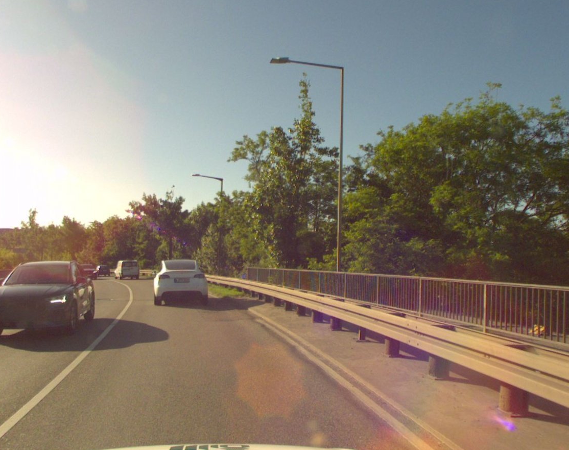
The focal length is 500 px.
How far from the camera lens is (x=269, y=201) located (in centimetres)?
2601

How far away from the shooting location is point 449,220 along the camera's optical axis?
19.3m

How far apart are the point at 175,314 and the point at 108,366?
6836 mm

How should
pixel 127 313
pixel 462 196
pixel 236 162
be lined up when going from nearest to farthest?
pixel 127 313
pixel 462 196
pixel 236 162

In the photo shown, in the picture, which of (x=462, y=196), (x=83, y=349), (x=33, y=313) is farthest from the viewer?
(x=462, y=196)

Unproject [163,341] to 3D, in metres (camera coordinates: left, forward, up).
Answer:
(2.30, 8.93, -2.15)

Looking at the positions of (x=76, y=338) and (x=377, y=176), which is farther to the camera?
(x=377, y=176)

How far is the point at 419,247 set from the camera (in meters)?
20.1

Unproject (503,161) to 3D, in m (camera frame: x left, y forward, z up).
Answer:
(-7.15, 18.37, 2.04)

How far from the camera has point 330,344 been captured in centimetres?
826

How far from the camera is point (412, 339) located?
242 inches

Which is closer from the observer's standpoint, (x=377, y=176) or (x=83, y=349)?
(x=83, y=349)

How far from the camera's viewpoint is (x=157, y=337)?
944cm

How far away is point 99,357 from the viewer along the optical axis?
289 inches

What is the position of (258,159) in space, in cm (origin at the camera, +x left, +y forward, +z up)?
(189, 3198, 405)

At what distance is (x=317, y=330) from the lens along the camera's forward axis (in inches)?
382

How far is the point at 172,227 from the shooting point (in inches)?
1762

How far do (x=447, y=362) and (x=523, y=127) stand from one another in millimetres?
18011

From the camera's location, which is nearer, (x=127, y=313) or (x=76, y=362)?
(x=76, y=362)

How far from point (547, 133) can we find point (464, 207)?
4177 millimetres

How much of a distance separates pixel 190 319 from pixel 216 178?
101 ft

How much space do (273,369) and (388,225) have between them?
13.6m

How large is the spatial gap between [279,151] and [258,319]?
50.1 ft
